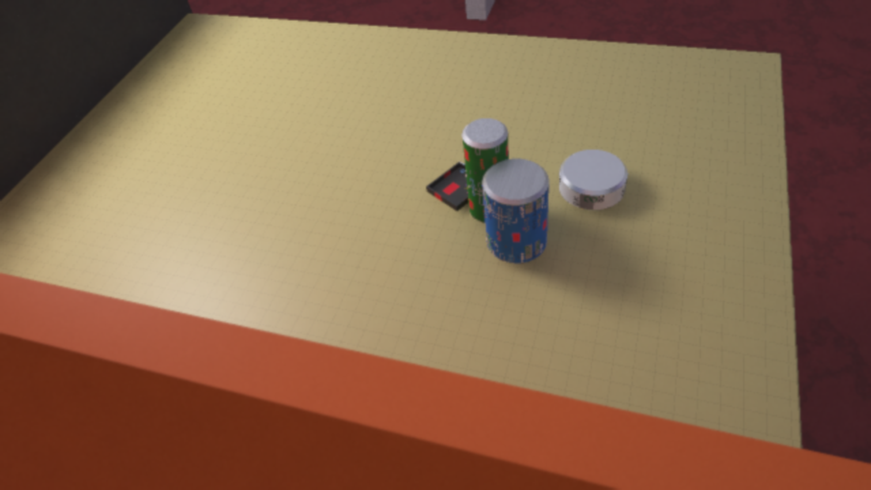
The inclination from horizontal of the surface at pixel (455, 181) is 1°.
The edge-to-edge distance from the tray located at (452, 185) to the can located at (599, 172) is 91mm.
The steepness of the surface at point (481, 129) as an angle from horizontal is 0°.
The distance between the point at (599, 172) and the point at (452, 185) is 195mm.
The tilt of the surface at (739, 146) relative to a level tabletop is 0°.
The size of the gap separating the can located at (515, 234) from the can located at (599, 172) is 55mm.
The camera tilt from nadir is 41°.
